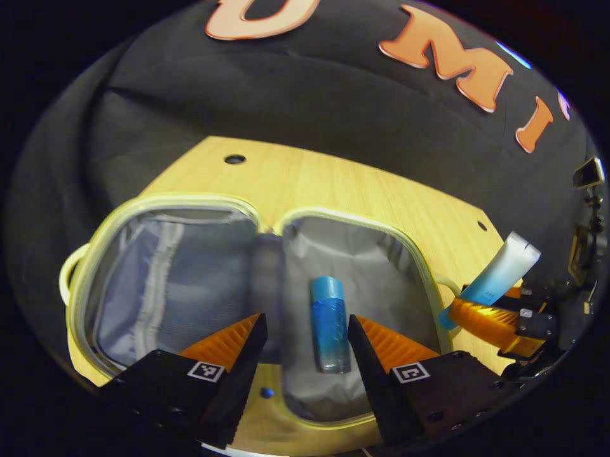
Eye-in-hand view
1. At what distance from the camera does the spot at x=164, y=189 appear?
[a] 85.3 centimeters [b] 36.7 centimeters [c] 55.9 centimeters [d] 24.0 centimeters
b
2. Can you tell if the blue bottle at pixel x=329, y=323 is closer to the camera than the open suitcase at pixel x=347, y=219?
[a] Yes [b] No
a
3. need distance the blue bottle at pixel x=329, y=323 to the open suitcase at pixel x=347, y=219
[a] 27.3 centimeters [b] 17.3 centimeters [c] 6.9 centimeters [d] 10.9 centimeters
b
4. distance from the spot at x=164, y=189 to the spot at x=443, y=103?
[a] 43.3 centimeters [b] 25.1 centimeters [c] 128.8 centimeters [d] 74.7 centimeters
d
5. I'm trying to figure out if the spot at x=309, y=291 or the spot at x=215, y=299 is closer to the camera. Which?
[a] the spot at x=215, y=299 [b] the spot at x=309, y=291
a
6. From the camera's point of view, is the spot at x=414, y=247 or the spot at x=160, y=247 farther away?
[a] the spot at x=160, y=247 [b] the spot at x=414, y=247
b
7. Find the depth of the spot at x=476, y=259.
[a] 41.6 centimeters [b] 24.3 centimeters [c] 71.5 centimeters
a
